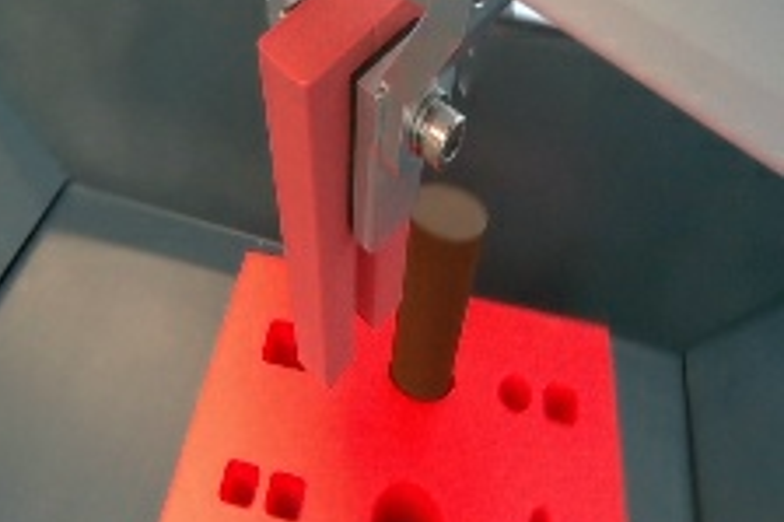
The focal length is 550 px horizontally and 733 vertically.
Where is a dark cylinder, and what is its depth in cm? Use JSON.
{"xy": [449, 222], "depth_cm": 23.4}
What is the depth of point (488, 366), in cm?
31.7
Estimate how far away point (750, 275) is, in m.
0.337
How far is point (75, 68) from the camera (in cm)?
40.9
